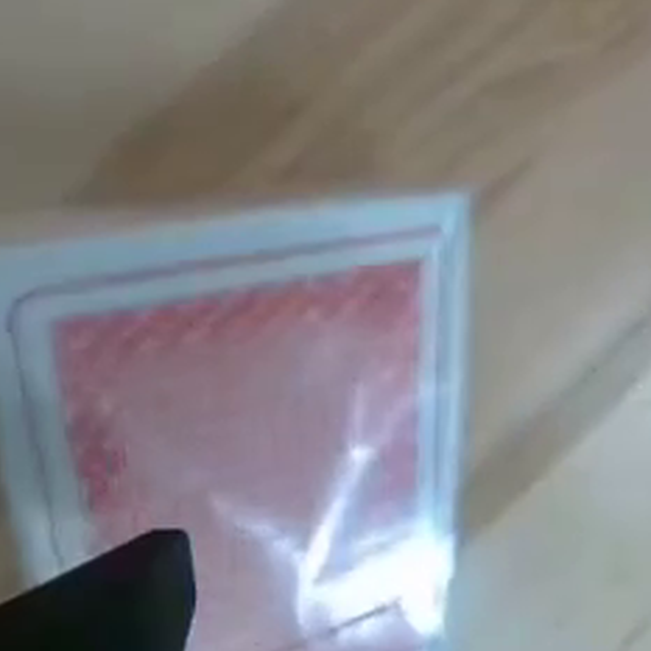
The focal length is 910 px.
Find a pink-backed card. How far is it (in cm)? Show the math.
Location: (233, 479)
Edges: (18, 533), (461, 439)
Size in the image = √((461 − 18)² + (533 − 439)²) = 453 px
Real size ≈ 7.1 cm
Depth = focal length × real size / size in the image = 910 × 7.1 / 453 = 14.3 cm
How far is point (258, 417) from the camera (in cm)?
13.1
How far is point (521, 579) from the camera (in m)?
0.204
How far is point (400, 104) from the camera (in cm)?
14.0
